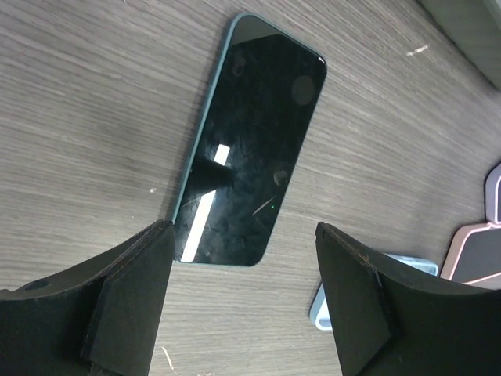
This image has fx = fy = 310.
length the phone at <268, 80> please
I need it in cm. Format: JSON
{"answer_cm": 14.3}
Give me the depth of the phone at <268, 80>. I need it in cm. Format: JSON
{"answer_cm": 17.7}
